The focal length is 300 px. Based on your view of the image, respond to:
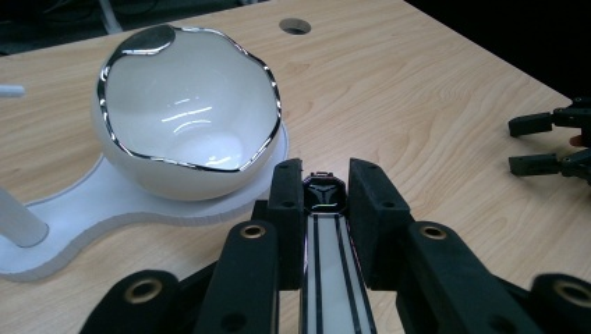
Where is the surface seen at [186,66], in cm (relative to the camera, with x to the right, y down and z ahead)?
(-9.2, -8.5, 25.4)

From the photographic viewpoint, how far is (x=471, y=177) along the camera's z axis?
321mm

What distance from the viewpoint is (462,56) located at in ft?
1.55

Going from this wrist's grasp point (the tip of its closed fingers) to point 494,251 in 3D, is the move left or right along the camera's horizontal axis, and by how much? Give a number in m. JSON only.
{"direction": "right", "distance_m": 0.170}

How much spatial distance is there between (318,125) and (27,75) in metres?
0.33

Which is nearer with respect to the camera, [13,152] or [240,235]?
[240,235]

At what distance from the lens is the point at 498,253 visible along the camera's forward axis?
0.27 meters

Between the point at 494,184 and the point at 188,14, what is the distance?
183.6 cm

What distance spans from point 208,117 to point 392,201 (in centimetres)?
23.1

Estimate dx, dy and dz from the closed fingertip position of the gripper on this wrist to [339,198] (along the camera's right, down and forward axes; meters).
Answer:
(0.008, 0.005, 0.006)

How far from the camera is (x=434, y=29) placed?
51.3 cm

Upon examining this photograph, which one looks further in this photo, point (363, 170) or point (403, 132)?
point (403, 132)

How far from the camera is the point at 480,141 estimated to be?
35.7cm

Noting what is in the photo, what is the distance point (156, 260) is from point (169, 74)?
151 mm

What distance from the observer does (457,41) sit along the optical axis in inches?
19.72

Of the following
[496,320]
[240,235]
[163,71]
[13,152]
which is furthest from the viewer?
[13,152]

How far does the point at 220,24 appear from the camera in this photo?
441 mm

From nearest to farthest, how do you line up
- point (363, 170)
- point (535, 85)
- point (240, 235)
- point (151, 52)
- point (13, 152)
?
point (240, 235) < point (363, 170) < point (151, 52) < point (13, 152) < point (535, 85)

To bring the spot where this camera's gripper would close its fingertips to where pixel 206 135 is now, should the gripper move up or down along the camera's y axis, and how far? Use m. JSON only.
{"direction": "up", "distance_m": 0.036}

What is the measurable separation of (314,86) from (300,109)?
47mm

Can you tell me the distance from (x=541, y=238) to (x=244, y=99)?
310mm

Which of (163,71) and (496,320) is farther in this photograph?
(163,71)

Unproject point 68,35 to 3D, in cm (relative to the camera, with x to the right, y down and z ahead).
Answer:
(-110.1, -64.2, 145.6)

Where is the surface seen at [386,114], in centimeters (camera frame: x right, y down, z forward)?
(11.0, -6.4, 36.5)

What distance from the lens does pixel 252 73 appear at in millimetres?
255

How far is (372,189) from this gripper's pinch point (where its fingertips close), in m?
0.03

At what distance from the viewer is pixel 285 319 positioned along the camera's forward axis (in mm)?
217
